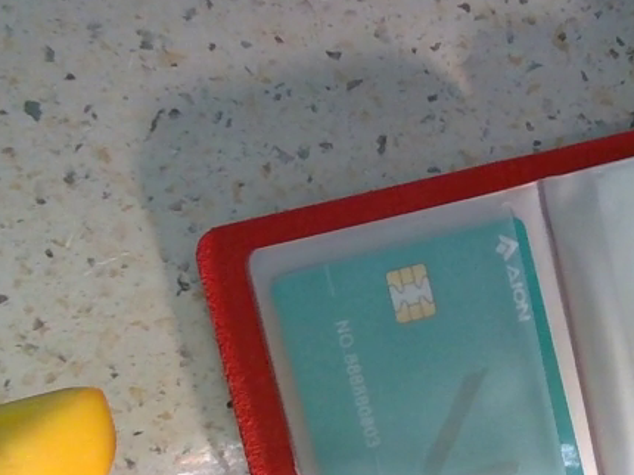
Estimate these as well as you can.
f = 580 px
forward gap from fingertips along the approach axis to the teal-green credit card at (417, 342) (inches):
1.0
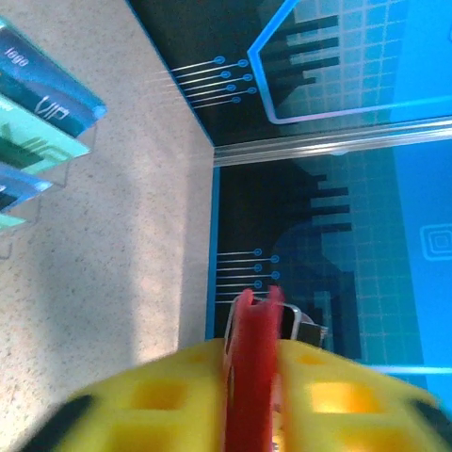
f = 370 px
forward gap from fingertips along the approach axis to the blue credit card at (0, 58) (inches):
5.5
